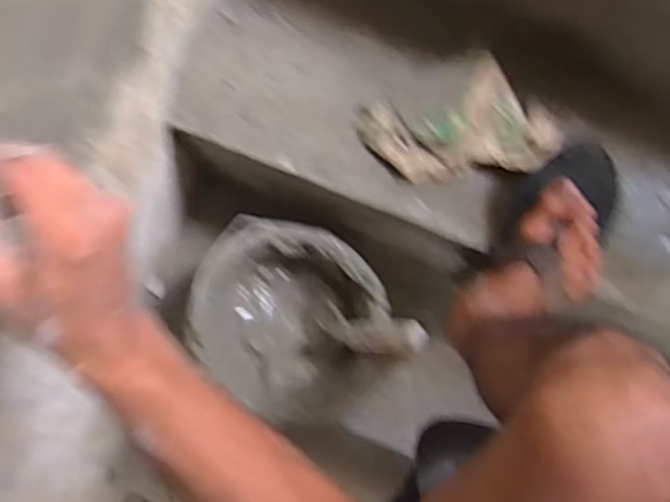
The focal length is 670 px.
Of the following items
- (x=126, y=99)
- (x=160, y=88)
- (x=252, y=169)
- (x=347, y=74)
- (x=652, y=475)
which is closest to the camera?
(x=652, y=475)

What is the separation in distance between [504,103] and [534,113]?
0.039 metres

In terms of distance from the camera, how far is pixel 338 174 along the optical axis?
0.823 meters

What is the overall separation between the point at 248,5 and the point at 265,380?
0.502 meters

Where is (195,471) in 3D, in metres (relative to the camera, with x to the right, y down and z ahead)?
(-0.085, 0.135, 0.408)

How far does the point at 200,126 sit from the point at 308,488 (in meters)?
0.511

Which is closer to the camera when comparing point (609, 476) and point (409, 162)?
point (609, 476)

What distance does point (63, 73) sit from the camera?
55.7cm

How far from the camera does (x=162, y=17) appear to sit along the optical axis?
0.691m

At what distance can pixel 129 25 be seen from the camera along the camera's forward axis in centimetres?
62.3

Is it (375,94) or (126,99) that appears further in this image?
(375,94)

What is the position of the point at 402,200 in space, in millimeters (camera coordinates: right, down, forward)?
(82, -61, 815)

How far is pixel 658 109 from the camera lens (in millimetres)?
1095

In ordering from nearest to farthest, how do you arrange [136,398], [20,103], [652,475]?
[652,475] → [136,398] → [20,103]

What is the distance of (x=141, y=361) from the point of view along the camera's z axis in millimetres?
399

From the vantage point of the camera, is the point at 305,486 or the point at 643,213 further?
the point at 643,213

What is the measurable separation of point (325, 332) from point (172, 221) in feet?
0.926

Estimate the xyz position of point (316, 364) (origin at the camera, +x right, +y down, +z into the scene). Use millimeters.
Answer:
(-27, 165, 964)

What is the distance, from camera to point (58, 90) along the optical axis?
1.836 ft

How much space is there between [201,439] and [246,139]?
486mm

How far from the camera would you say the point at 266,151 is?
0.823 metres

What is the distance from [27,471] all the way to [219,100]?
52.5 cm

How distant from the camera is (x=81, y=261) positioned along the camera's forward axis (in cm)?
34.8
